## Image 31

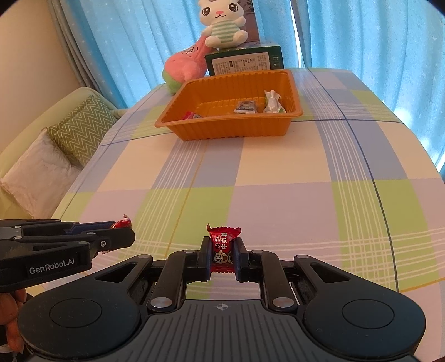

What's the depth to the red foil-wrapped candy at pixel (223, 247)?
135 mm
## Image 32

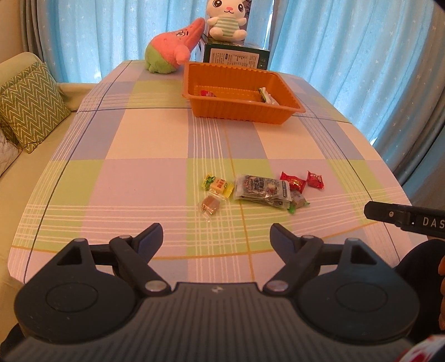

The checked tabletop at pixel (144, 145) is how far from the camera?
359 mm
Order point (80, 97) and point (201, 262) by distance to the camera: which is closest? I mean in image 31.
Point (201, 262)
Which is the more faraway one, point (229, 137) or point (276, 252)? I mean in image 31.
Point (229, 137)
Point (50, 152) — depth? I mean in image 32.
735 mm
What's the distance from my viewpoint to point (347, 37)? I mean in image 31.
502 mm
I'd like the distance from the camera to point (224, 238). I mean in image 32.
258 mm
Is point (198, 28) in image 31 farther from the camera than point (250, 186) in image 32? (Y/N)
Y
